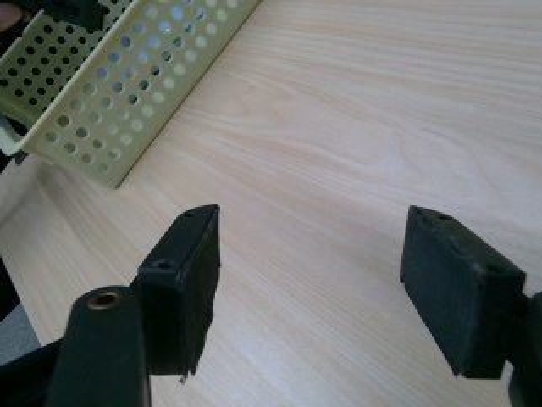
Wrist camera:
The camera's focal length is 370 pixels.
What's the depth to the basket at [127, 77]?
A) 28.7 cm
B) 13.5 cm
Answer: A) 28.7 cm
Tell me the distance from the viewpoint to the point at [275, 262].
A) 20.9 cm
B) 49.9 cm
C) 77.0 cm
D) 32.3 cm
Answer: A) 20.9 cm
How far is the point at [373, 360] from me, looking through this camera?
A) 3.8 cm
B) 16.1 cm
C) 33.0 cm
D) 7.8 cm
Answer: B) 16.1 cm
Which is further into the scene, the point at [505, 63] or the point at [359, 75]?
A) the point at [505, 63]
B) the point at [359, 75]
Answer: B) the point at [359, 75]
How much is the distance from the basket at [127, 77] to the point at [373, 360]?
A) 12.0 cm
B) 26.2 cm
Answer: B) 26.2 cm
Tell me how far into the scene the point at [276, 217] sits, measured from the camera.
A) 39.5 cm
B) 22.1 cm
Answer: B) 22.1 cm
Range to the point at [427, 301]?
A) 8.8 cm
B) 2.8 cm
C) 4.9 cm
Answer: A) 8.8 cm
